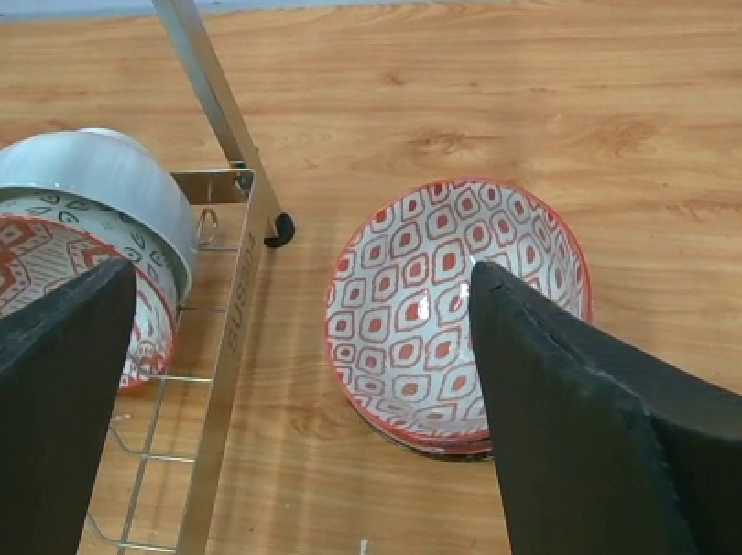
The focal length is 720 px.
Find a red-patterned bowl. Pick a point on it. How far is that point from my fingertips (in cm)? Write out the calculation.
Where the fingertips would meet: at (298, 279), depth ≈ 14.9 cm
Red-patterned bowl: at (398, 292), depth ≈ 35.5 cm
Ahead = object depth - fingertip depth = 35.5 - 14.9 = 20.6 cm
Right of the fingertips ≈ 4.1 cm
Down from the fingertips ≈ 3.3 cm
Straight-line distance = √(ahead² + right² + down²) = √(20.6² + 4.1² + 3.3²) = 21.3 cm
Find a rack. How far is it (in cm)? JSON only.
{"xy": [145, 530], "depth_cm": 35.4}
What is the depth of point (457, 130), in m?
0.48
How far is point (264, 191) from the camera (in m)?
0.41
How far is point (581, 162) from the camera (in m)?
0.45
